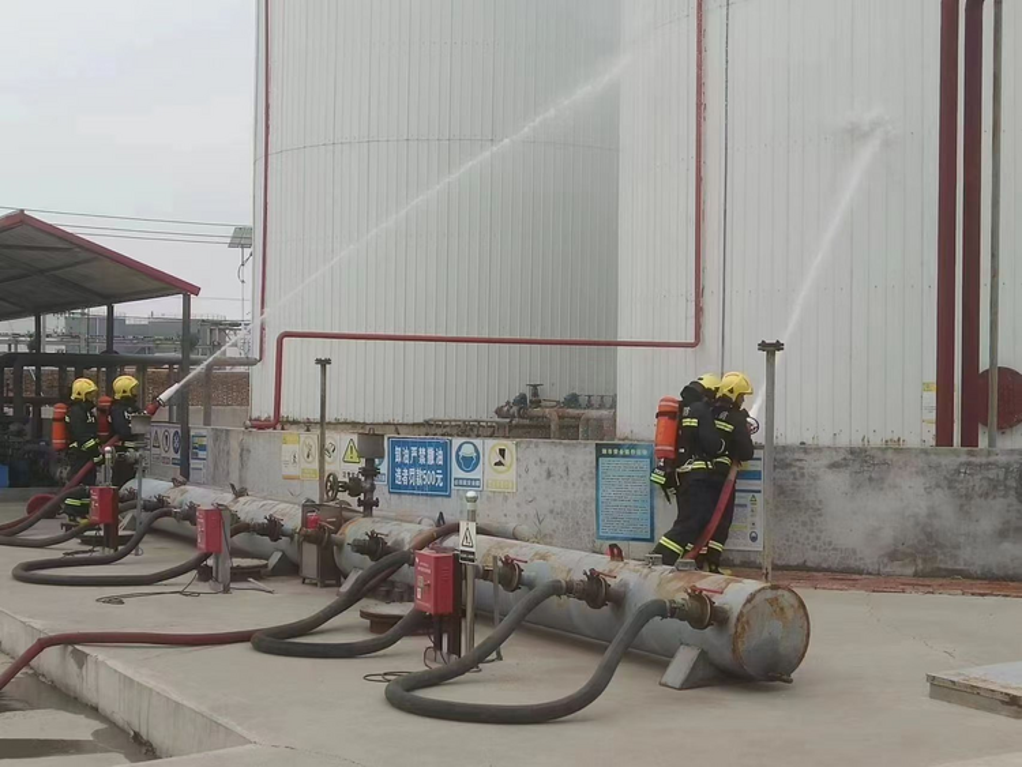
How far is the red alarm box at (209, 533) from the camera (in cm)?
1051.6
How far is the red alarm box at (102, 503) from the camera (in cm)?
1268.0
